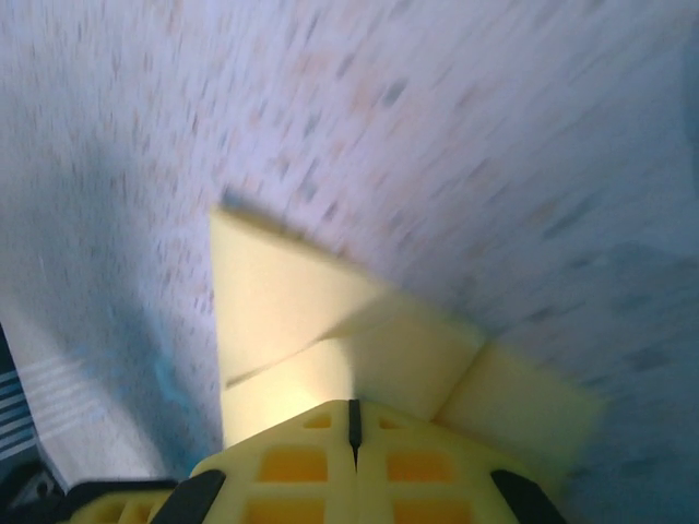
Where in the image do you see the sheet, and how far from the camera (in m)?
[289, 317], 0.103 m

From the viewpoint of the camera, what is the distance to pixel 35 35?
0.581 feet

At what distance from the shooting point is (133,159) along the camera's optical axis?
0.143 m

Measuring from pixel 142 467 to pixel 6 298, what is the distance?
0.333 m

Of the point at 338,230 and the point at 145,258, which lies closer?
the point at 338,230

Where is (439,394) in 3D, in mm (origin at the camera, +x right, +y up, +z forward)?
(16, -23, 78)

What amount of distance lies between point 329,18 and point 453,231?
0.043 meters

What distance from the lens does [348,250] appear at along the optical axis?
8.6cm

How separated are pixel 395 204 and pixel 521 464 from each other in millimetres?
46

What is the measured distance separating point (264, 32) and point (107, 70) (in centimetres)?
8.5

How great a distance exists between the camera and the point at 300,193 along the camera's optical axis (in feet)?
0.299

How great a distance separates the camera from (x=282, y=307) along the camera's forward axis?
0.341 ft

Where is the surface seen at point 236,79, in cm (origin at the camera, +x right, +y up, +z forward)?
(-2.6, 4.2, 9.6)

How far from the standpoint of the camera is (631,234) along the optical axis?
52 mm

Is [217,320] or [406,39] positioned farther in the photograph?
[217,320]

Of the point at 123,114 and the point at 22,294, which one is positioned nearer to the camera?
the point at 123,114

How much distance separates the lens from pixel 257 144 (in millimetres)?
97

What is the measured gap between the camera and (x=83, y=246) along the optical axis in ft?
0.688
